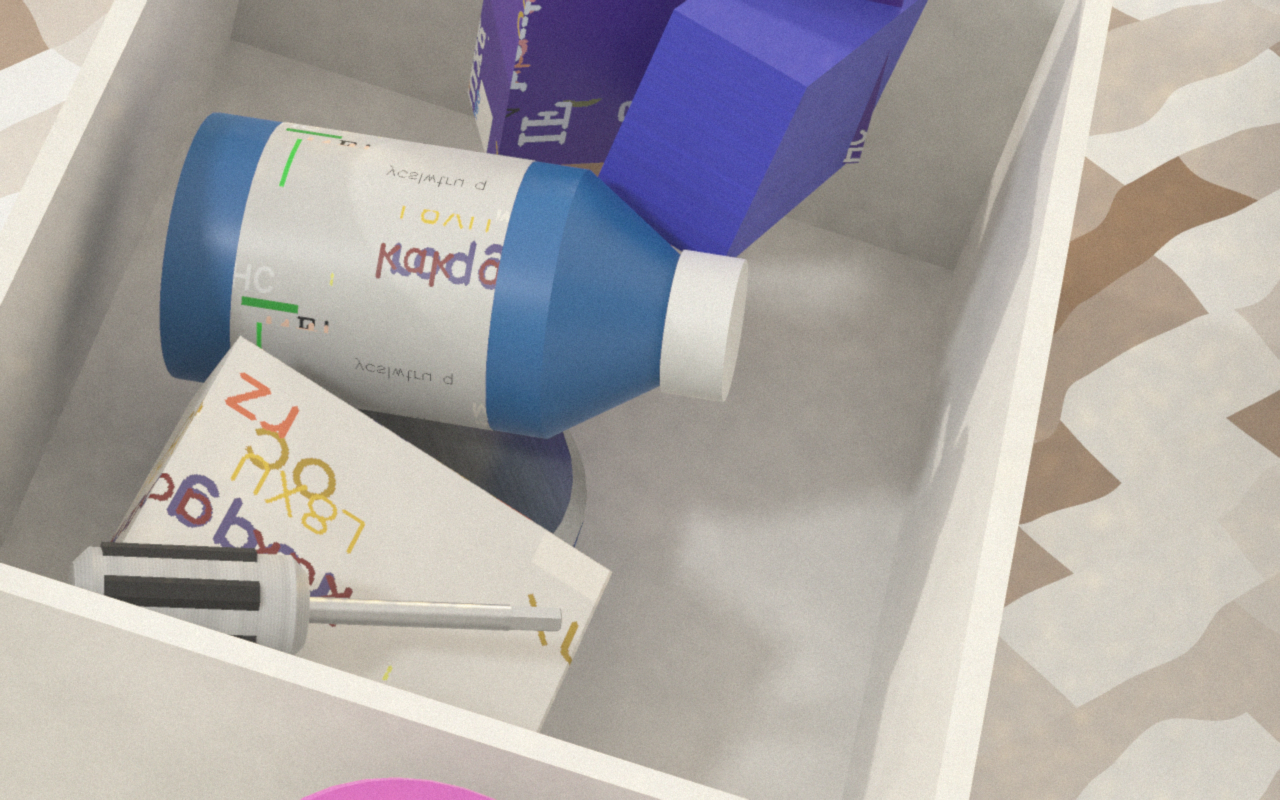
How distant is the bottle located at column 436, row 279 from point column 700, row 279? 5.5 cm
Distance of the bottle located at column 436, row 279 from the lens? 79.2 cm
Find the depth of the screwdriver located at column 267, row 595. 73.0 cm
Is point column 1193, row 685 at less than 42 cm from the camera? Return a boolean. False
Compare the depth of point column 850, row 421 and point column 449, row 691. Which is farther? Point column 850, row 421
